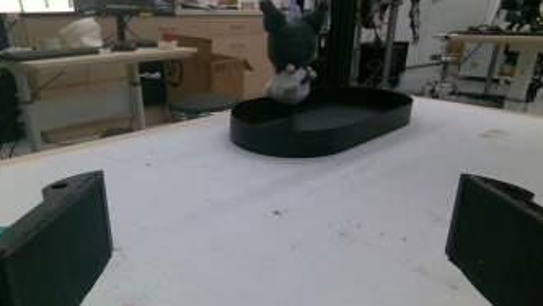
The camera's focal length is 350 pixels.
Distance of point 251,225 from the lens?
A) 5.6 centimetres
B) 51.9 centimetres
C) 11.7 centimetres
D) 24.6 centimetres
D) 24.6 centimetres
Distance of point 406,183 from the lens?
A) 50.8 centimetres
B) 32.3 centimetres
B) 32.3 centimetres
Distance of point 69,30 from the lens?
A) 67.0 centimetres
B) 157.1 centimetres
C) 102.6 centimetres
B) 157.1 centimetres
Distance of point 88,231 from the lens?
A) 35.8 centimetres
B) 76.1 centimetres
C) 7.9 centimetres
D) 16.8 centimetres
C) 7.9 centimetres
